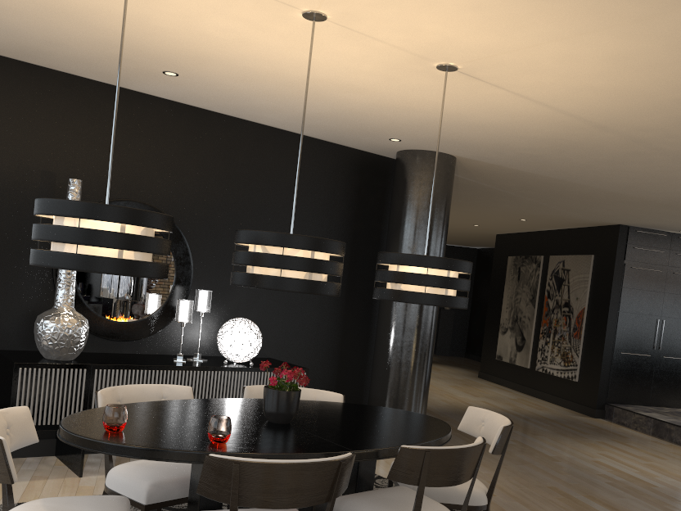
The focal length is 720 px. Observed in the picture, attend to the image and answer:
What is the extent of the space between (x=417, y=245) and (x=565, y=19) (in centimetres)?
335

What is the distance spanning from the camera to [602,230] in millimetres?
10450

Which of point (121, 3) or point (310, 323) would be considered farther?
point (310, 323)

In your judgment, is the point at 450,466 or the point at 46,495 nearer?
the point at 450,466

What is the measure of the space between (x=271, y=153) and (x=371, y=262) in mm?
1458

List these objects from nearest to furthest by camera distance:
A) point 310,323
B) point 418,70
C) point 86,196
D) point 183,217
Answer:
point 418,70 < point 86,196 < point 183,217 < point 310,323

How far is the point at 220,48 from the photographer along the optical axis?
4.27 m

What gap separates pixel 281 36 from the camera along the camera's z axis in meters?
3.93

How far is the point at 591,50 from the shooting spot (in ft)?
11.8

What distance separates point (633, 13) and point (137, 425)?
2738 millimetres

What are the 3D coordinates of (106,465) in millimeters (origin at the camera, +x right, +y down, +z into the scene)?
(-1222, 1095, 3712)

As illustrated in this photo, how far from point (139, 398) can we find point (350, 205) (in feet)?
11.0

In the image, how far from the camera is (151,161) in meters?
5.62

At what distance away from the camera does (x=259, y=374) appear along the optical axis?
5541 mm

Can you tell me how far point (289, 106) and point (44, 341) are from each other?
2389 millimetres

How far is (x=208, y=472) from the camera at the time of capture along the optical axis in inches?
103

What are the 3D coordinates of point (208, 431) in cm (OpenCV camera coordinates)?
(-55, 73, 293)

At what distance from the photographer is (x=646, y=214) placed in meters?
8.83

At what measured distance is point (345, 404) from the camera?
4.22 meters

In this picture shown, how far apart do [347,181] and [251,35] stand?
9.39 feet

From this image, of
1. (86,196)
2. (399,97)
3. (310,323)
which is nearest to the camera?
(399,97)

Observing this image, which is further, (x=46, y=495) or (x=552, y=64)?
(x=46, y=495)

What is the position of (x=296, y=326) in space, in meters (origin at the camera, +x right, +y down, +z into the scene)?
(-0.39, 0.64, 6.46)
